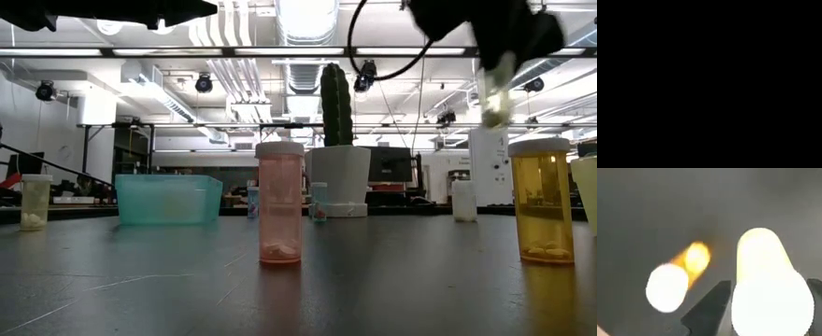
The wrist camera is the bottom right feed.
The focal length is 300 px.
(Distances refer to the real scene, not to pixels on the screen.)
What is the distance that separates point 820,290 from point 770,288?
0.017 meters

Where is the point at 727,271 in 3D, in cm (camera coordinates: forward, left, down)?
(26.7, -1.6, 1.6)

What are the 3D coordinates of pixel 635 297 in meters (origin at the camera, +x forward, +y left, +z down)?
(0.317, 0.072, 0.045)

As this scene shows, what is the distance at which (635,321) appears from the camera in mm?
329

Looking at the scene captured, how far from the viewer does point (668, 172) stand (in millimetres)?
255

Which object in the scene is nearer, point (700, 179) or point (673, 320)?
point (700, 179)

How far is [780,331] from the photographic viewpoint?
89 millimetres

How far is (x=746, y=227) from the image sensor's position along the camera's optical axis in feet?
0.808

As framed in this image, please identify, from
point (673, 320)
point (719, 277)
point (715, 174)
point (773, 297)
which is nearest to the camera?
point (773, 297)

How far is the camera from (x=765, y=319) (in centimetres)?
8.9

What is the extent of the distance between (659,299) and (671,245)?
0.073 m

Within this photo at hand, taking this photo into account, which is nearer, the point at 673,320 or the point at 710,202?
the point at 710,202

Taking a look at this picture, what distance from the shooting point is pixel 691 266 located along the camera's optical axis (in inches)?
9.56

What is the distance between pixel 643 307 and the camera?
318mm

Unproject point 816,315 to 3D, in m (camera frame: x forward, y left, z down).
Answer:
(0.089, -0.032, 0.019)

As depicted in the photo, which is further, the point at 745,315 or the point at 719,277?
the point at 719,277

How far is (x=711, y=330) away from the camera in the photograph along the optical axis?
0.234 ft

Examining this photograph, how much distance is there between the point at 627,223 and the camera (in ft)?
0.945

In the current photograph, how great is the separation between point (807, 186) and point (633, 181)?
147mm

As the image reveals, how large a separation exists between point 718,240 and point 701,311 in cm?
18.0

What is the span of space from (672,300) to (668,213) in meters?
0.085

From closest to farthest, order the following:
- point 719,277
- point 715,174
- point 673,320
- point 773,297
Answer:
point 773,297 → point 715,174 → point 719,277 → point 673,320
